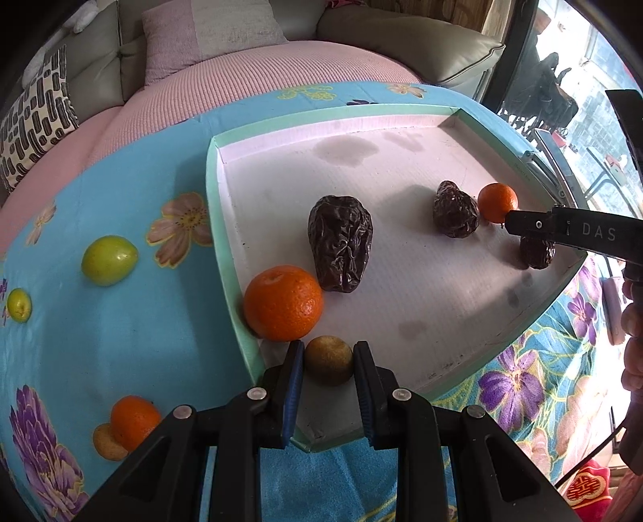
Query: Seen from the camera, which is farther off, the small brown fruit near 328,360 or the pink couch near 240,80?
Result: pink couch
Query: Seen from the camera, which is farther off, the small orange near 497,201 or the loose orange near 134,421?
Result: small orange
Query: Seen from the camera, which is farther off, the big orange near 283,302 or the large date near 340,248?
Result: large date
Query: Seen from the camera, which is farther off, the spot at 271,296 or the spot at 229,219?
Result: spot at 229,219
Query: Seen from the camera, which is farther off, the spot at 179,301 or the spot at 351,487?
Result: spot at 179,301
